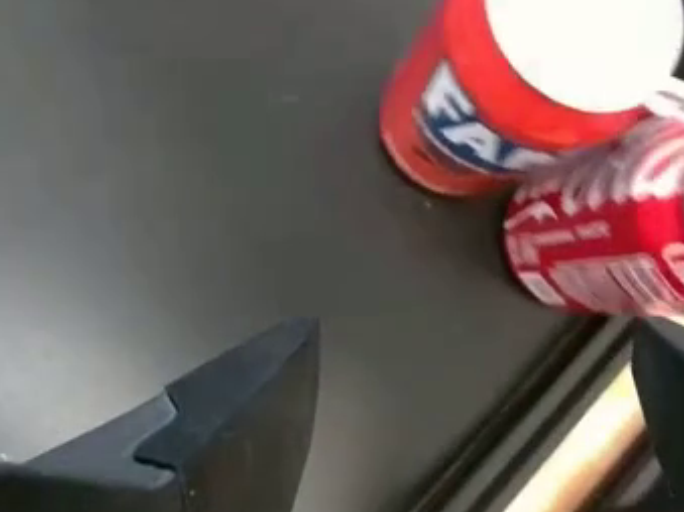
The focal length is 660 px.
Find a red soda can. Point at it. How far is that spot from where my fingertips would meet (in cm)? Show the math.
Where the fingertips would meet: at (479, 349), depth ~ 11.0 cm
Red soda can: at (535, 65), depth ~ 15.9 cm
Forward = object depth - fingertip depth = 15.9 - 11.0 = 4.9 cm
Right of the fingertips ~ 1.8 cm
Down from the fingertips ~ -6.0 cm
Straight-line distance = sqrt(forward**2 + right**2 + down**2) = sqrt(4.9**2 + 1.8**2 + (-6.0)**2) = 8.0 cm
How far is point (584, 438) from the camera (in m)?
0.277
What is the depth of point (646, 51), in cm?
16.7
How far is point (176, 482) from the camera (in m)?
0.059
